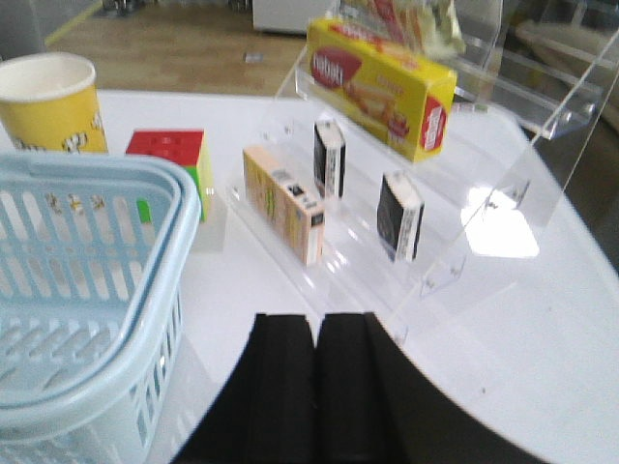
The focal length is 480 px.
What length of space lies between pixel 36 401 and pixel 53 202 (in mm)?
226

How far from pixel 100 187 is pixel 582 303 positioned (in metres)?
0.51

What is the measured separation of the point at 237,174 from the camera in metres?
0.67

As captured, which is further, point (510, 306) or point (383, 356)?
point (510, 306)

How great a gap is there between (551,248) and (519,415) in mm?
247

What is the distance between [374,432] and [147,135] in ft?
1.91

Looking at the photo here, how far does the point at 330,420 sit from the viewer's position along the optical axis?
0.263 feet

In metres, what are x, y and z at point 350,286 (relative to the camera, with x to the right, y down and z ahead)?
(0.050, 0.075, 0.539)

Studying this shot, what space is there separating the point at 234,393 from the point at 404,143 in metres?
0.41

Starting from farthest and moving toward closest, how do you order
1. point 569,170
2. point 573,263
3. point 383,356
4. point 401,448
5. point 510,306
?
1. point 573,263
2. point 510,306
3. point 569,170
4. point 383,356
5. point 401,448

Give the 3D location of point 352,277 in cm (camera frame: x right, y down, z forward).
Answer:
(5.3, 6.6, 54.9)

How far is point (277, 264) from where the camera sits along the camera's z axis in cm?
56.1

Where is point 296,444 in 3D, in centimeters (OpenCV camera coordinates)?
(-0.2, 3.4, 7.4)

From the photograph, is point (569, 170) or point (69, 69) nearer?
point (569, 170)

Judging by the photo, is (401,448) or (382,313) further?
(382,313)

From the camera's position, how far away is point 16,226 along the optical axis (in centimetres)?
42.9

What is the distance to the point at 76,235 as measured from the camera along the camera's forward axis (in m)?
0.43

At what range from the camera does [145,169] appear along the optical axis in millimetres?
386

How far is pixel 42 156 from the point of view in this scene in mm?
391

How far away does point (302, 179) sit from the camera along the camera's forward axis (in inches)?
21.66

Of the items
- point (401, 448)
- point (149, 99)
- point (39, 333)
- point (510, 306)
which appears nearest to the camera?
point (401, 448)

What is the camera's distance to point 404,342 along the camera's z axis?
19.05 inches

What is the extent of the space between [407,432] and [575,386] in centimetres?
46.9
